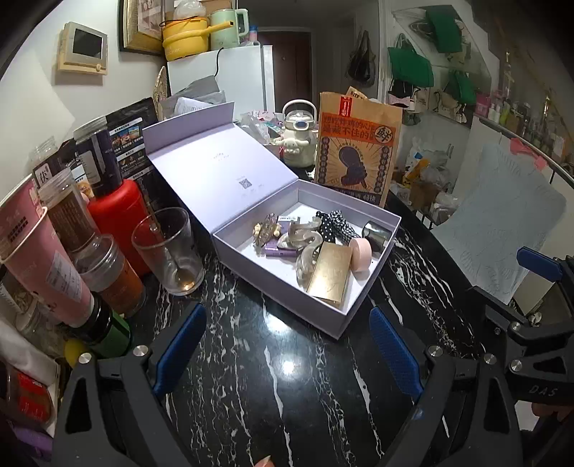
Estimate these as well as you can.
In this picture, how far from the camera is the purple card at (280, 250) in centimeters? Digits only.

34.7

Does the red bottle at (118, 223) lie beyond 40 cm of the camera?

no

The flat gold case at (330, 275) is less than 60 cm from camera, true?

yes

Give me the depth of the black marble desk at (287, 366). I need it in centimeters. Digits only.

22.8

